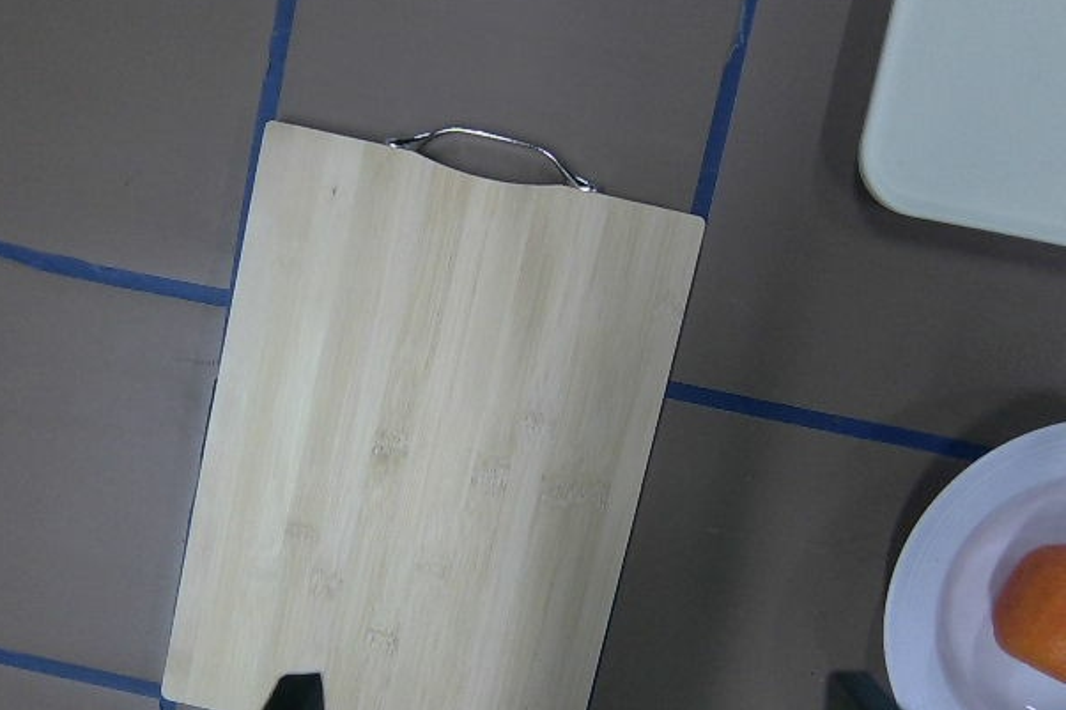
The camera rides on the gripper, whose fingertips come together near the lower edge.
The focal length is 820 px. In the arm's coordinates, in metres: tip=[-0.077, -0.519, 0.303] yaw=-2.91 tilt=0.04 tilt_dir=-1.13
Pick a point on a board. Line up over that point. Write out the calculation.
Board: pixel (450, 346)
Where the gripper would land: (535, 465)
Gap right in the image ≈ -0.046 m
Gap up in the image ≈ 0.067 m
Image right, in the arm's axes = (cos(yaw), sin(yaw)) = (cos(-2.91), sin(-2.91)) = (-0.973, -0.230)
Image up, in the arm's axes = (-sin(yaw), cos(yaw)) = (0.230, -0.973)
Move = gap right × image right + gap up × image up = -0.046 × (-0.973, -0.230) + 0.067 × (0.230, -0.973) = (0.060, -0.055) m
Target = tip + move = (-0.077, -0.519) + (0.060, -0.055) = (-0.017, -0.574) m
Length of the move = √(0.060² + (-0.055)²) = 0.081 m
Already lined up (within 0.02 m)? 0.081 ≥ 0.02, so no
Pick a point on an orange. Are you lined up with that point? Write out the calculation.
Orange: pixel (1027, 618)
Where the gripper would land: (535, 465)
Gap right in the image ≈ 0.263 m
Gap up in the image ≈ -0.085 m
Image right, in the arm's axes = (cos(yaw), sin(yaw)) = (cos(-2.91), sin(-2.91)) = (-0.973, -0.230)
Image up, in the arm's axes = (-sin(yaw), cos(yaw)) = (0.230, -0.973)
Move = gap right × image right + gap up × image up = 0.263 × (-0.973, -0.230) + (-0.085) × (0.230, -0.973) = (-0.275, 0.022) m
Target = tip + move = (-0.077, -0.519) + (-0.275, 0.022) = (-0.352, -0.497) m
Length of the move = √((-0.275)² + 0.022²) = 0.276 m
Lined up (within 0.02 m)? 0.276 ≥ 0.02, so no
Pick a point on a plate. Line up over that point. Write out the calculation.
Plate: pixel (988, 709)
Where the gripper would land: (535, 465)
Gap right in the image ≈ 0.251 m
Gap up in the image ≈ -0.141 m
Image right, in the arm's axes = (cos(yaw), sin(yaw)) = (cos(-2.91), sin(-2.91)) = (-0.973, -0.230)
Image up, in the arm's axes = (-sin(yaw), cos(yaw)) = (0.230, -0.973)
Move = gap right × image right + gap up × image up = 0.251 × (-0.973, -0.230) + (-0.141) × (0.230, -0.973) = (-0.277, 0.079) m
Target = tip + move = (-0.077, -0.519) + (-0.277, 0.079) = (-0.354, -0.440) m
Length of the move = √((-0.277)² + 0.079²) = 0.288 m
Already lined up (within 0.02 m)? 0.288 ≥ 0.02, so no
